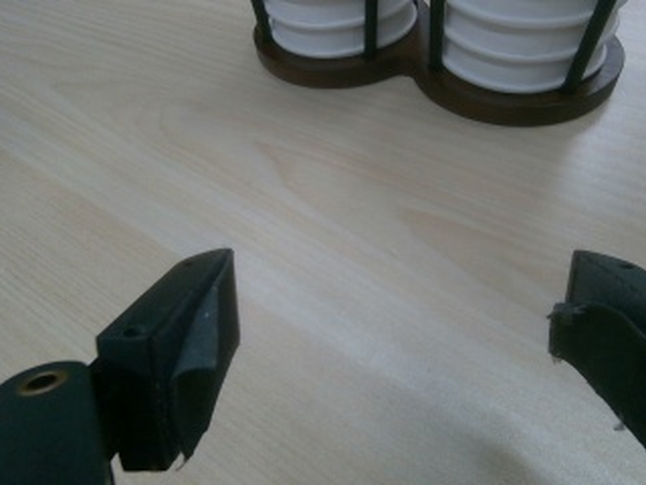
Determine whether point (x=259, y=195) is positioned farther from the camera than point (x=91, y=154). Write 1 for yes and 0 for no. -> 0
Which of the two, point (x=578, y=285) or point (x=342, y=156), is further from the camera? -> point (x=342, y=156)
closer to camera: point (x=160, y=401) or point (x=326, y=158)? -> point (x=160, y=401)
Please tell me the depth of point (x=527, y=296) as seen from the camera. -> roughly 149mm
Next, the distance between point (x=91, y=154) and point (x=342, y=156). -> roughly 132mm
